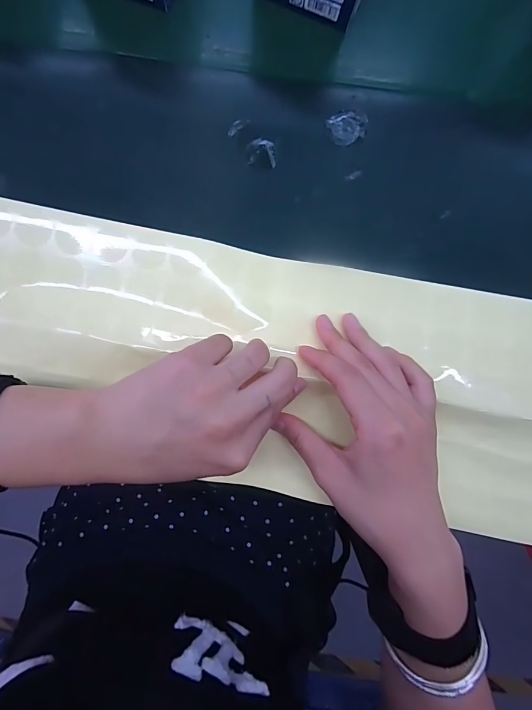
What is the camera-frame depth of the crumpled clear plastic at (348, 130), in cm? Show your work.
Opposite edges: (325, 124), (367, 124)
Actual size across the view ≈ 3.2 cm
Apparent size = 367 - 325 = 42 px
Focal length ≈ 370 px
Distance from the camera = focal length * actual size / apparent size = 370 * 3.2 / 42 = 28.2 cm
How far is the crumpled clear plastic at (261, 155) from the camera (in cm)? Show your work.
Opposite edges: (261, 137), (261, 168)
Actual size across the view ≈ 2.3 cm
Apparent size = 168 - 137 = 31 px
Distance from the camera = focal length * actual size / apparent size = 370 * 2.3 / 31 = 27.5 cm
